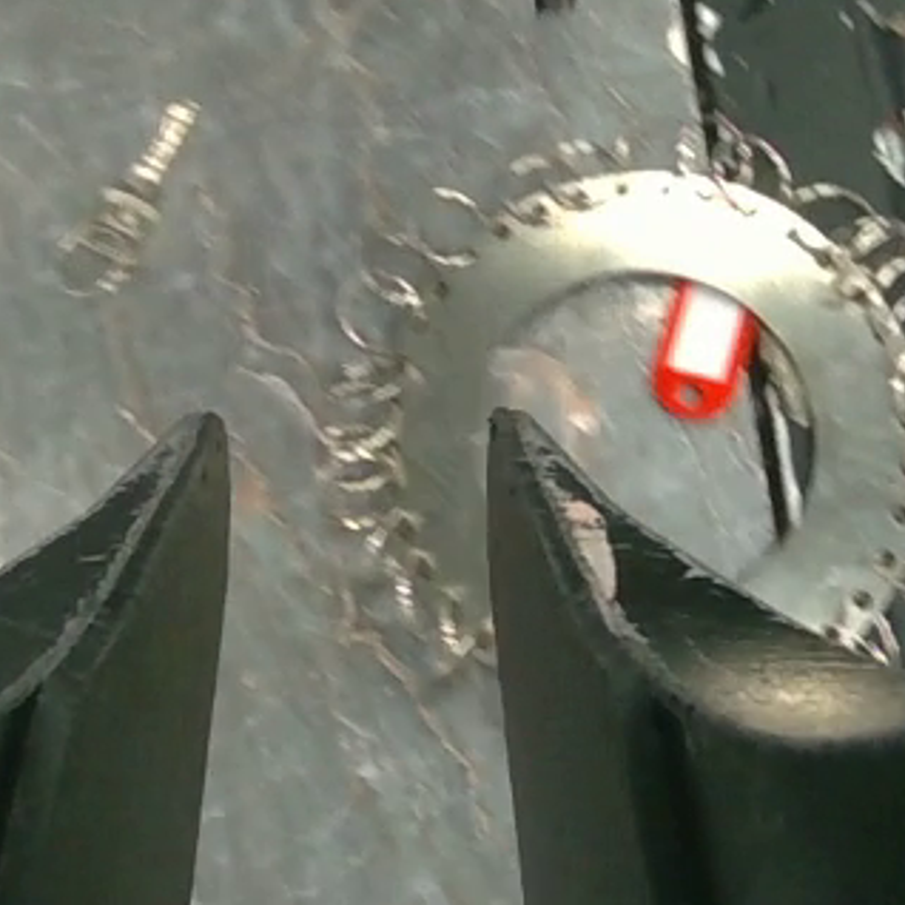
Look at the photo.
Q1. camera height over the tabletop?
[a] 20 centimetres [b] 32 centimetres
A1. b

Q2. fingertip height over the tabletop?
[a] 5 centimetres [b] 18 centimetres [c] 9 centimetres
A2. b

